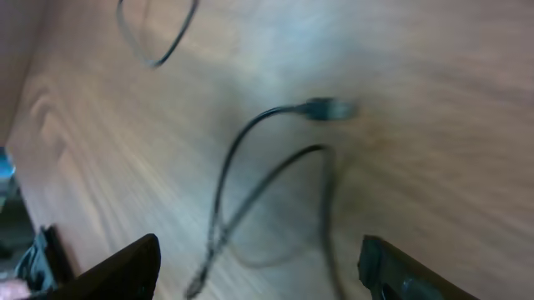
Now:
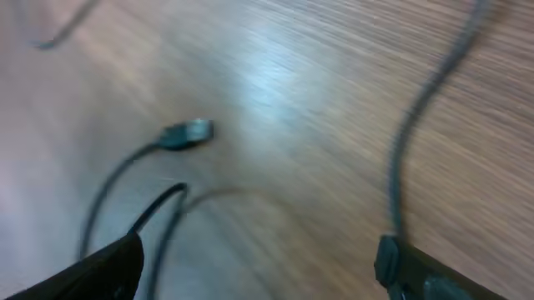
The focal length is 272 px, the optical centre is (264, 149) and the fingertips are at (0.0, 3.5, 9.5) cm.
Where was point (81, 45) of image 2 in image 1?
[192, 52]
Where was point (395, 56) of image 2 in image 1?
out of view
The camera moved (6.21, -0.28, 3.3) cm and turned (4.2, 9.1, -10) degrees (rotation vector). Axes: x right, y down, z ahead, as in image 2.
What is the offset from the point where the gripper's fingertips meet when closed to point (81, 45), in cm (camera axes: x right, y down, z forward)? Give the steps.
In image 1: (192, 52)
Lens distortion: small
Without the rotation = (192, 52) rotated by (-4.2, -9.1, 10) degrees = (163, 55)
Disparity in x = 163 - 81 = 82 px
Pixels from centre = 163 - 264 = -101 px
Depth = (focal length * move right - pixels from centre * move ahead) / disparity = (272 * 6.21 - (-101) * 3.3) / 82 = (1689.12 - (-333.3)) / 82 = 2022.42 / 82 = 24.7 cm
Right of the camera: about -16.9 cm
Down from the camera: about -9.6 cm
From the fingertips = (right, down, depth) - fingertips = (-16.9, -9.6, 24.7) - (0.0, 3.5, 9.5) = (-16.9, -13.1, 15.2) cm
Between the fingers? no
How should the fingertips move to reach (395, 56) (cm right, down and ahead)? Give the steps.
In image 1: out of view, so can't triangulate
Depth by eye: about 12.8 cm
Right of the camera = (x - centre x) * depth / focal length = (395 - 264) * 12.8 / 272 = 6.2 cm
Down from the camera = (y - centre y) * depth / focal length = (56 - 149) * 12.8 / 272 = -4.4 cm
From the fingertips = (right, down, depth) - fingertips = (6.2, -4.4, 12.8) - (0.0, 3.5, 9.5) = (6.2, -7.9, 3.3) cm
Between the fingers? no
